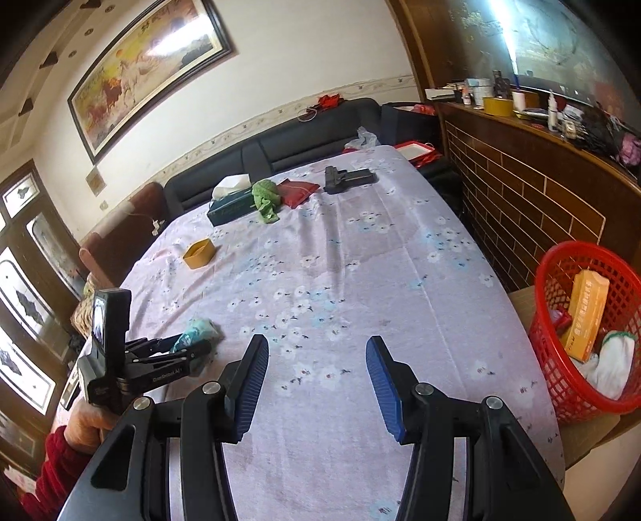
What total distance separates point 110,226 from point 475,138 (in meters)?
2.204

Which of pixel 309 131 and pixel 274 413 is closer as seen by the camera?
pixel 274 413

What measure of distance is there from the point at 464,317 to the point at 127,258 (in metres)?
2.014

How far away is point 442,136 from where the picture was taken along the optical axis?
3.458 feet

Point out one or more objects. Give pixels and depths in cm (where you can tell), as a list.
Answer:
- red basket [581, 257]
- dark green tissue box [230, 204]: 58.3 cm
- green cloth [265, 198]: 54.0 cm
- yellow box [198, 253]: 47.0 cm
- cluttered wooden counter [521, 168]
- black sofa [313, 132]: 137.4 cm

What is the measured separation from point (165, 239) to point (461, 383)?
89.3cm

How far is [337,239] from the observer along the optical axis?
0.385 m

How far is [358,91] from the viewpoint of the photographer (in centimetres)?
134.1

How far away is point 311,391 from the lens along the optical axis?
21.9 cm

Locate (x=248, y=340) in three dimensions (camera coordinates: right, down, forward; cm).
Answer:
(-8.4, 7.9, 29.3)

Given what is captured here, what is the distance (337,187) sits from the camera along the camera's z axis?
51.3cm

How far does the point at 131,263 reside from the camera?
148.9 cm

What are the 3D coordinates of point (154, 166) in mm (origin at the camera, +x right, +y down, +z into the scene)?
(-1489, -1013, 1742)

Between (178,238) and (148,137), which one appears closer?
(178,238)

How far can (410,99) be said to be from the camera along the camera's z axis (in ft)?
4.342

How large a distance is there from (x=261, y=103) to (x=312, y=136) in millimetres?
530

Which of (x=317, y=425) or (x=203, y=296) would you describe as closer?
(x=317, y=425)

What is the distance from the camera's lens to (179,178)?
166.9cm
